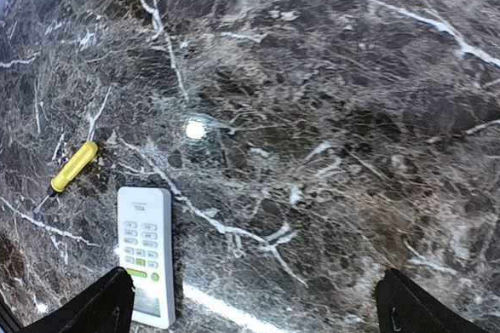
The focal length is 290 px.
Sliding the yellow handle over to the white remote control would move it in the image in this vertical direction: down.
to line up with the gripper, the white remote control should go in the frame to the right.
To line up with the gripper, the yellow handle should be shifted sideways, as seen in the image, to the right.
